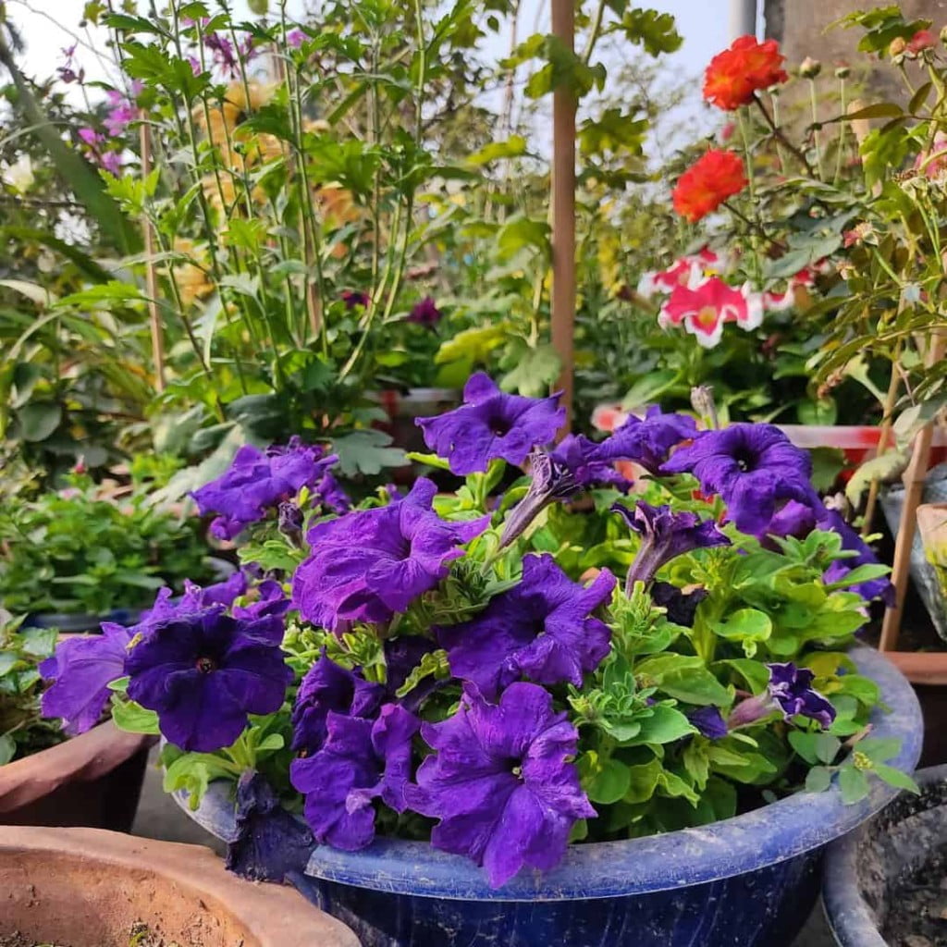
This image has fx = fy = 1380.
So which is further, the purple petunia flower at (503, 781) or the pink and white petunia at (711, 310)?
pink and white petunia
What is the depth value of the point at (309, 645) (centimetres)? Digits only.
65.8
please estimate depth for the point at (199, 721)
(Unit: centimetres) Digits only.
59.9
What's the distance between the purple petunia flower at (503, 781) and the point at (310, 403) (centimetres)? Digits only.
46.0
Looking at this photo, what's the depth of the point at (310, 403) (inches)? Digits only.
38.7
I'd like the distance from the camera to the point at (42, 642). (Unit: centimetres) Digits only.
75.6
